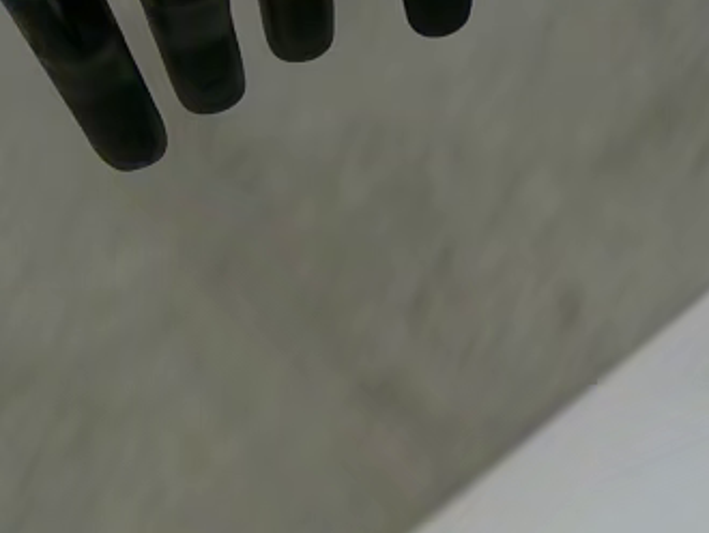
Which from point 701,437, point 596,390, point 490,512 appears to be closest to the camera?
point 701,437

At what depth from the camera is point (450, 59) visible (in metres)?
0.71

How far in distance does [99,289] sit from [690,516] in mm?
422

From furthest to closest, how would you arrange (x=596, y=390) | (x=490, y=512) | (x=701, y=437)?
(x=596, y=390)
(x=490, y=512)
(x=701, y=437)

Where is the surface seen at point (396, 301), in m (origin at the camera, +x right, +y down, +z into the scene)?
(0.034, 0.029, 0.677)

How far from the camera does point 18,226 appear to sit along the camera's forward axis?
60.9 centimetres

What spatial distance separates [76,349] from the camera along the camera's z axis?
1.998 feet

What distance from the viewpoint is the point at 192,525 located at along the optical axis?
0.61 m

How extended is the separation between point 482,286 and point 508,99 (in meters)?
0.16

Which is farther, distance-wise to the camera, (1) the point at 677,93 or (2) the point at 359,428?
(1) the point at 677,93

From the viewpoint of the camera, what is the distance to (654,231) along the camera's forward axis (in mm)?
752

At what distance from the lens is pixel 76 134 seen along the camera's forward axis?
2.054ft

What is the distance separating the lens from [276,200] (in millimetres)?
660

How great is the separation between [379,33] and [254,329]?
25.7cm

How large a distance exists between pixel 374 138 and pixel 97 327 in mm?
253

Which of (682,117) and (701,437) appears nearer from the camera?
(701,437)

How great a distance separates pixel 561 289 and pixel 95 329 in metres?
0.38

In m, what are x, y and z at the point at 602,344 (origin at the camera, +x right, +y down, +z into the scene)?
(0.219, 0.069, 0.725)

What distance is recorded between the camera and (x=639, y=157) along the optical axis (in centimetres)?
75.5

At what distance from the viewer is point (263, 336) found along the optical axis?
2.117ft

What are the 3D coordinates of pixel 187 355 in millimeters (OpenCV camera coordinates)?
(-119, 66, 628)

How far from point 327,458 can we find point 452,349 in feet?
0.44

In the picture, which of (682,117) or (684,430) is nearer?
(684,430)
